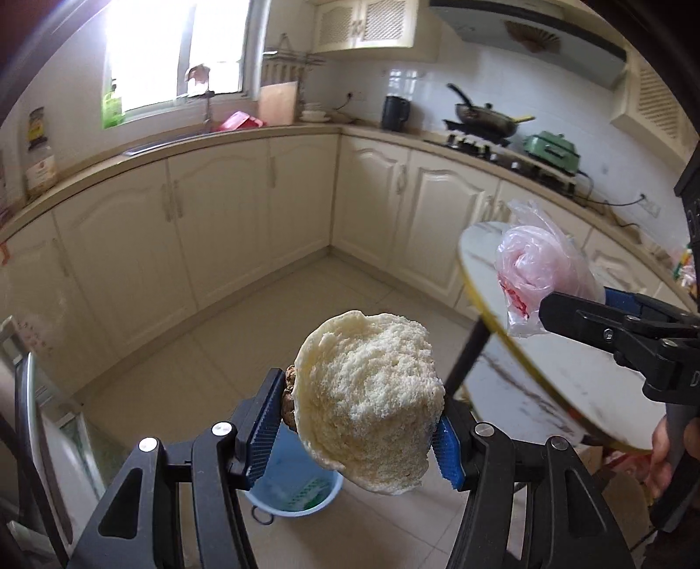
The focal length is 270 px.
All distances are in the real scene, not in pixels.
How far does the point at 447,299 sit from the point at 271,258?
37.96 inches

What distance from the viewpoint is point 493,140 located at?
3.494 feet

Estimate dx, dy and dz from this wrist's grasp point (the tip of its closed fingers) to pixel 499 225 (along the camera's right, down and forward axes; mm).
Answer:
(407, -244, 544)

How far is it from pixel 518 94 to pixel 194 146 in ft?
5.477

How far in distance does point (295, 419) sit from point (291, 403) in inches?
0.48

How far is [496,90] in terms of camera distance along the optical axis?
112.8 centimetres

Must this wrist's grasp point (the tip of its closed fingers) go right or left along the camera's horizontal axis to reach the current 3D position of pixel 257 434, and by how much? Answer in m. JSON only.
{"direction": "left", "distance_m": 0.028}

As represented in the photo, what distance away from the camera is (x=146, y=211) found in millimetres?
730

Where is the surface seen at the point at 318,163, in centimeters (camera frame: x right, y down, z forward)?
(-16.6, -68.6, 127.7)

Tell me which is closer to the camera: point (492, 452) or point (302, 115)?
point (492, 452)

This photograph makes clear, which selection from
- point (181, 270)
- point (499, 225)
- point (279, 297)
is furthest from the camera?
point (279, 297)

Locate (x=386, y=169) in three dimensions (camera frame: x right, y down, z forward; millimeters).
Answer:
(181, -679, 1323)

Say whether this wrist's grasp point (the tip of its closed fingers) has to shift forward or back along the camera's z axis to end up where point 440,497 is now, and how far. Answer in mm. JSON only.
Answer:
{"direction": "forward", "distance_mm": 609}

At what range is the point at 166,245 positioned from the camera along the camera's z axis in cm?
86.2

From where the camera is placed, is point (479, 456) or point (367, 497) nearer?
point (479, 456)

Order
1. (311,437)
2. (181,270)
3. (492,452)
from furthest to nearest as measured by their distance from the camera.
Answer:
(181,270) > (311,437) > (492,452)

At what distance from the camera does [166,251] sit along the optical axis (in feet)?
2.865

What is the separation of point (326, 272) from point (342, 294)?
8.56 inches

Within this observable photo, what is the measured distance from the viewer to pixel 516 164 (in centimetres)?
100.9

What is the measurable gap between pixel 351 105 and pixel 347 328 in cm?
225.0

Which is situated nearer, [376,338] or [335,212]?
[376,338]

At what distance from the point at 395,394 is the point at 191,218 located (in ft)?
3.520

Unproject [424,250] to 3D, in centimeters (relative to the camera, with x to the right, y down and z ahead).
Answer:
(38.3, -26.9, 142.9)

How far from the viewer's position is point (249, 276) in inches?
51.27

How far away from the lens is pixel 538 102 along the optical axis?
1.002 meters

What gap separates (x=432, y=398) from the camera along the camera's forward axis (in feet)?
0.285

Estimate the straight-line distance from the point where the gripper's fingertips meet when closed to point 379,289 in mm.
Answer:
1469
